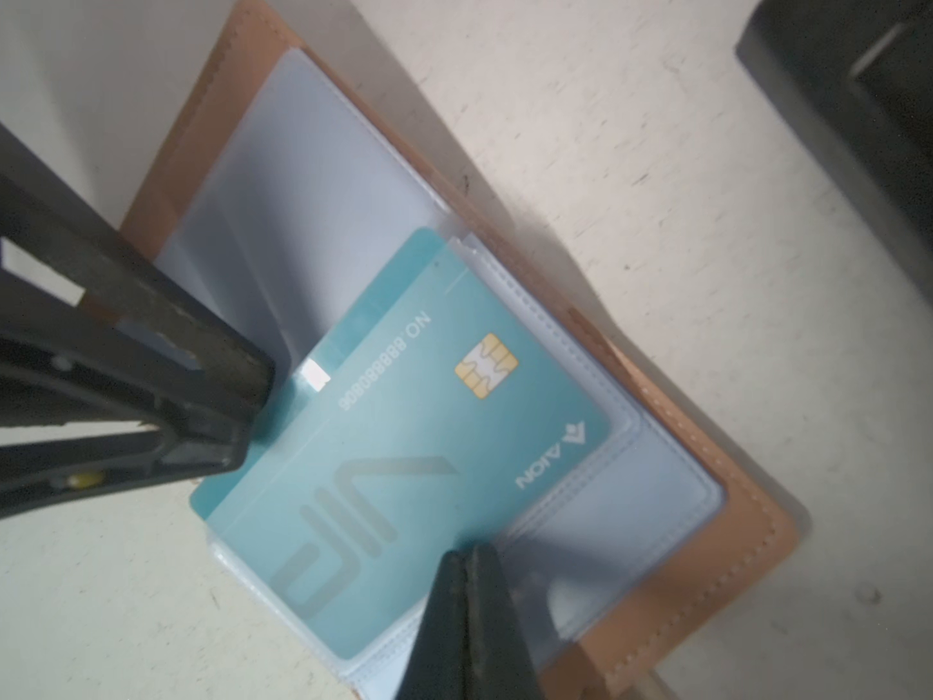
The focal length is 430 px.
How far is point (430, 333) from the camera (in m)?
0.090
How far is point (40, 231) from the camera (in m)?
0.085
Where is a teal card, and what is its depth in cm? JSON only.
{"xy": [448, 421], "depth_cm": 9.1}
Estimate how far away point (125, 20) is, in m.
0.152
